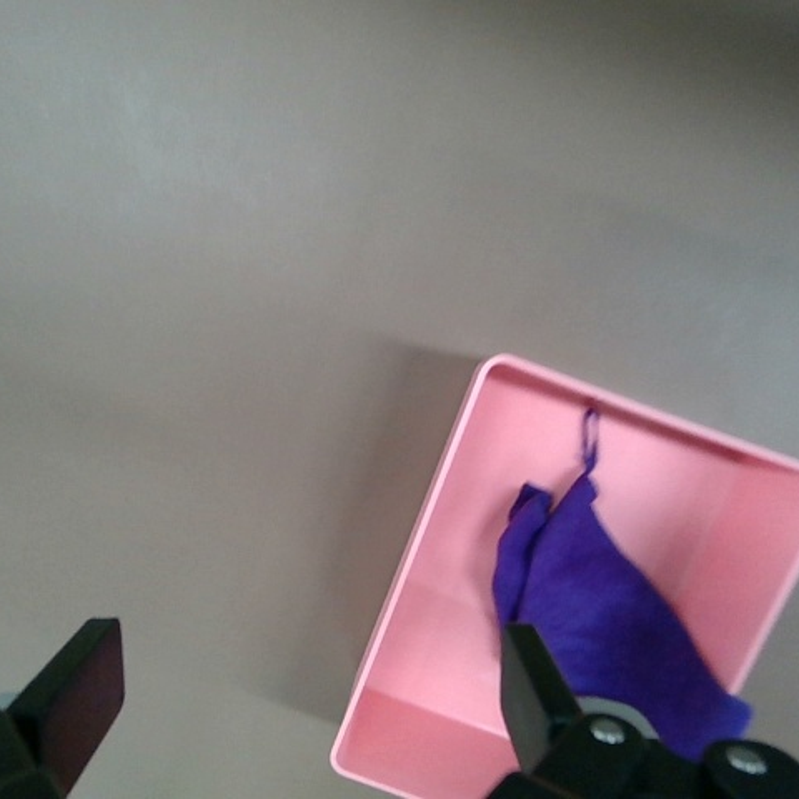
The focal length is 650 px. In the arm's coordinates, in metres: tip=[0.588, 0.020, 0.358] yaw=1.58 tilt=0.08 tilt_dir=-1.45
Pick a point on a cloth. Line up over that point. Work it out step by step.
Cloth: at (615, 636)
Spot straight below the gripper: (379, 420)
Error right in the picture: about 0.186 m
Error up in the picture: about -0.173 m
Picture right, in the arm's axes = (cos(yaw), sin(yaw)) = (cos(1.58), sin(1.58)) = (-0.009, 1.000)
Picture up, in the arm's axes = (-sin(yaw), cos(yaw)) = (-1.000, -0.009)
Move = error right * picture right + error up * picture up = 0.186 * (-0.009, 1.000) + (-0.173) * (-1.000, -0.009) = (0.171, 0.188) m
Goal = tip + move = (0.588, 0.020) + (0.171, 0.188) = (0.759, 0.208) m
Distance to move = sqrt(0.171^2 + 0.188^2) = 0.254 m
Lined up before moving (within 0.02 m)? 0.254 >= 0.02, so no
